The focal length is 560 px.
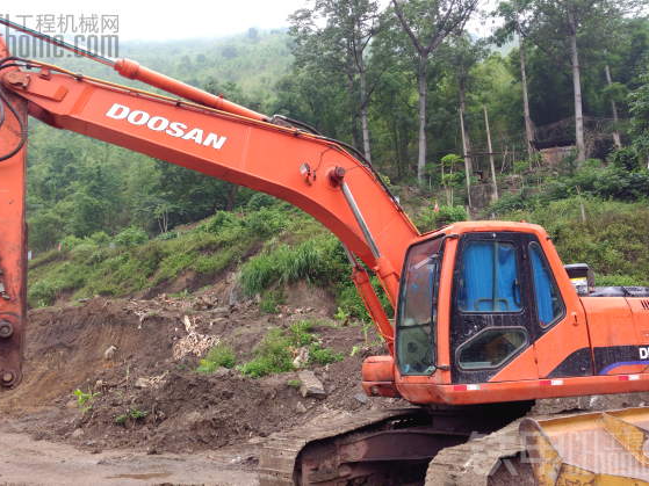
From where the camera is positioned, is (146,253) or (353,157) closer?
(353,157)

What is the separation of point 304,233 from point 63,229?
26.6 metres

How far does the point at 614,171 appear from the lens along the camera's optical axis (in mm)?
21408

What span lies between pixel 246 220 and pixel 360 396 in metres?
14.3

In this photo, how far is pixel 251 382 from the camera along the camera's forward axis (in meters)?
9.09

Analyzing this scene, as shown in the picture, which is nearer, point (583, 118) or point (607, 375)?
point (607, 375)

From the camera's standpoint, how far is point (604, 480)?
353cm

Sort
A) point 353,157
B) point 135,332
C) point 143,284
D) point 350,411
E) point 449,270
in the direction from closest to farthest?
point 449,270 < point 353,157 < point 350,411 < point 135,332 < point 143,284

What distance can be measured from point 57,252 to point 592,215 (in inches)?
1160

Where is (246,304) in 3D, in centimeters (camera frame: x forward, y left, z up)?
(1434, 200, -157)

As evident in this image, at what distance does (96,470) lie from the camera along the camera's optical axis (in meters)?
7.14

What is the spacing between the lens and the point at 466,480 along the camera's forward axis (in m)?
3.40

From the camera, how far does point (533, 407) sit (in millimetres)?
5472

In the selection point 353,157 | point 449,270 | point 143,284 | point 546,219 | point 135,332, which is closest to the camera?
point 449,270

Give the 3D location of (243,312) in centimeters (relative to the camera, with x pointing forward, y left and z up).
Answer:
(1394, 203, -173)

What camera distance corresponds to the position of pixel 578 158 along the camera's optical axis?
28.4 meters

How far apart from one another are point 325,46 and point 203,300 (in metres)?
19.7

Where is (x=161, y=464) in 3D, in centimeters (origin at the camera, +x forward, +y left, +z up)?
(716, 209, -285)

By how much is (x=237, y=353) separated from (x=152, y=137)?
711 cm

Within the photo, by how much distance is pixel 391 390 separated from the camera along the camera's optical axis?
522 centimetres

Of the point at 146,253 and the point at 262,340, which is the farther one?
the point at 146,253

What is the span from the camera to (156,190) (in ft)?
117

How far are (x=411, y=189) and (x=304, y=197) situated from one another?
2546cm
